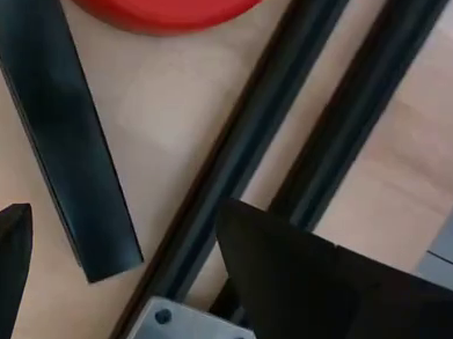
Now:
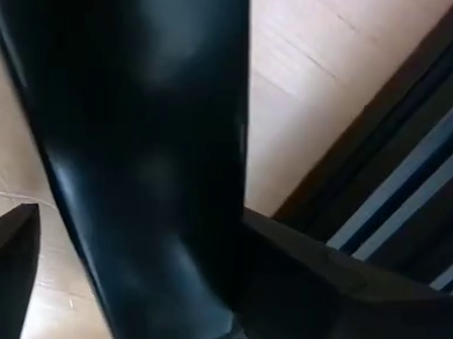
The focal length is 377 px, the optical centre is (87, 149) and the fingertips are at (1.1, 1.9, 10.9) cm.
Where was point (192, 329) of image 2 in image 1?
[122, 266]
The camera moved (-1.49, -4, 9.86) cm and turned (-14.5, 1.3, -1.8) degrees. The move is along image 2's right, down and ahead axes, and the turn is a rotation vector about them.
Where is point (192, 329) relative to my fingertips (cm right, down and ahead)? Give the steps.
In image 1: (122, 266)
Lens distortion: small
Corrected for the turn = (122, 266) rotated by (14.5, -1.3, 1.8) degrees = (110, 168)
Disparity in y = 168 - 329 = -161 px
Pixels from centre = 168 - 149 = 19 px
Depth = (focal length * move down - pixels from centre * move ahead) / disparity = (377 * (-4) - 19 * 9.86) / (-161) = (-1508 - 187.34) / (-161) = -1695.34 / (-161) = 10.5 cm
Right of the camera = (x - centre x) * depth / focal length = (192 - 87) * 10.5 / 377 = 2.9 cm
Down from the camera = (y - centre y) * depth / focal length = (329 - 149) * 10.5 / 377 = 5.0 cm
From the fingertips = (right, down, depth) - fingertips = (2.9, 5.0, 10.5) - (1.1, 1.9, 10.9) = (1.8, 3.1, -0.4) cm
Between the fingers? no
